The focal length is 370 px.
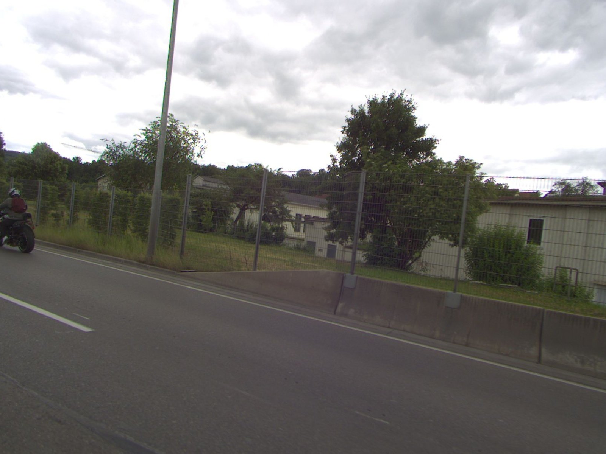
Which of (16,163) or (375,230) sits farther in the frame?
(16,163)

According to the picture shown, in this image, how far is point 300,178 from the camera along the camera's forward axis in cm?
854

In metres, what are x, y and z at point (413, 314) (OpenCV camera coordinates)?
(2.03, 1.56, 6.89)

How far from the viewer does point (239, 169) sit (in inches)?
1079

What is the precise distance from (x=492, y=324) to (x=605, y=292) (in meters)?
16.4

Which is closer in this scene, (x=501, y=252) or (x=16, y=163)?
(x=501, y=252)

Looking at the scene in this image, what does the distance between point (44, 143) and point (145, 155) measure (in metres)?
33.2

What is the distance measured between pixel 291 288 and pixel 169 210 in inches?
287

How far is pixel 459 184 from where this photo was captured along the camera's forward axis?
566 inches

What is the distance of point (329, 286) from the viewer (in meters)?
7.79

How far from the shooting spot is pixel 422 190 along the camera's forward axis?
14.3m

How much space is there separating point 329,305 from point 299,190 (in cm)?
260

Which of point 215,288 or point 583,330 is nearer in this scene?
point 583,330

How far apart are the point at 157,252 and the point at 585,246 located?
65.5ft

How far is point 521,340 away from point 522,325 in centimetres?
24

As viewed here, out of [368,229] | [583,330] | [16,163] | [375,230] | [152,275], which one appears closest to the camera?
[583,330]

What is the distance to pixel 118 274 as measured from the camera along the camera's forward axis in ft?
29.2

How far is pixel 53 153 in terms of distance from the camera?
6285cm

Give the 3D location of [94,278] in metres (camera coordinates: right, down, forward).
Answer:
(-4.54, 1.08, 8.10)

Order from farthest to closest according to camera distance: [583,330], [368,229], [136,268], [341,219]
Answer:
[368,229], [341,219], [136,268], [583,330]

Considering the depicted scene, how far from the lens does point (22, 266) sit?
27.8 feet

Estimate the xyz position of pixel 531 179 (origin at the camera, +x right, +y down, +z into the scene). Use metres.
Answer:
(3.75, -0.74, 6.14)

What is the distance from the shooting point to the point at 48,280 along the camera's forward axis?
7.38 m
